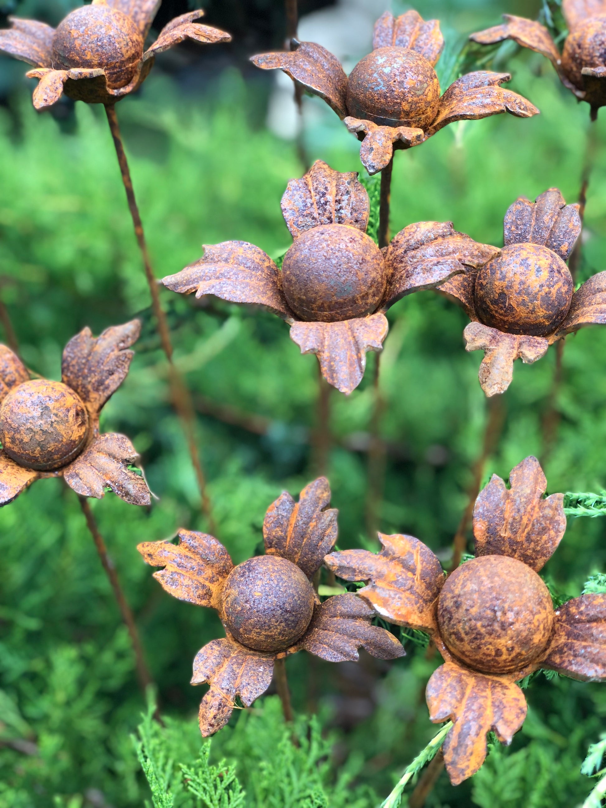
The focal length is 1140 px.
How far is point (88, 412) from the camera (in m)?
0.47
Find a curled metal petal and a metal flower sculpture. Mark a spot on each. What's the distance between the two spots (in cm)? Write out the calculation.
Curled metal petal: at (519, 517), depth ≈ 42.9 cm
Metal flower sculpture: at (332, 271), depth ≈ 41.9 cm
Gap across the image ≈ 11.6 cm
Depth gap = 42.9 - 41.9 = 1.0 cm
Distance = √(gap across the image² + depth gap²) = √(11.6² + 1.0²) = 11.6 cm
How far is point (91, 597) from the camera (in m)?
0.75
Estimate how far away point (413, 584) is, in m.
0.42
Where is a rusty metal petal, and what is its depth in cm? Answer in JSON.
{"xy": [233, 277], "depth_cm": 43.4}
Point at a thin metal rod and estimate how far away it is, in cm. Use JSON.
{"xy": [163, 328], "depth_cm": 55.5}
